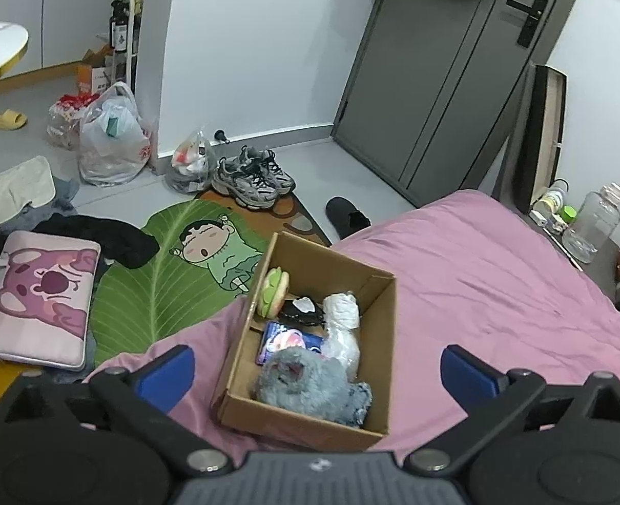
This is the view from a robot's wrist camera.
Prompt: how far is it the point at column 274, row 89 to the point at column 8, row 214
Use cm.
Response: 110.8cm

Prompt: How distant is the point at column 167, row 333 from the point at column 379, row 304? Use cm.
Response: 64.1cm

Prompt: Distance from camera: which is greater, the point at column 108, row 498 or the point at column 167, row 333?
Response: the point at column 167, row 333

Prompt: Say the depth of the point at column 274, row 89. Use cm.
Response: 144.0cm

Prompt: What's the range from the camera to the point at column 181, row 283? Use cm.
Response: 101.9cm

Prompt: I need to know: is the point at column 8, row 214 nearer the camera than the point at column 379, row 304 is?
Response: no

